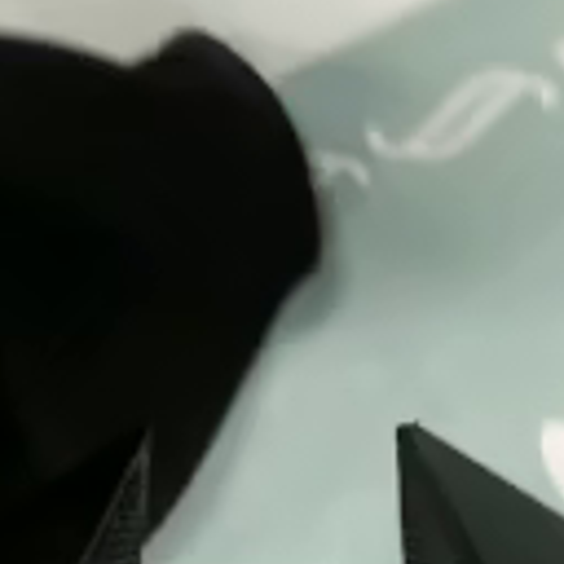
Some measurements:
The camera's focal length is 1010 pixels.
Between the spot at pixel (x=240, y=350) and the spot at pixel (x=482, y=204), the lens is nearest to the spot at pixel (x=482, y=204).
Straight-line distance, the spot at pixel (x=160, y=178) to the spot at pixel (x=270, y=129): 2.6 centimeters.
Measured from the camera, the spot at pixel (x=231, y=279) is 20.9 centimeters away.
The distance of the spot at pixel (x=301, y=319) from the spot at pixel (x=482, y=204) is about 4.6 centimeters.
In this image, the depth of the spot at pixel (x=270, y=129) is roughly 19.5 centimeters.
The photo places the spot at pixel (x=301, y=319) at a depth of 21.0 centimeters.
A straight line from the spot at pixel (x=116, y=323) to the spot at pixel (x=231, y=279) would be 2.7 centimeters long.
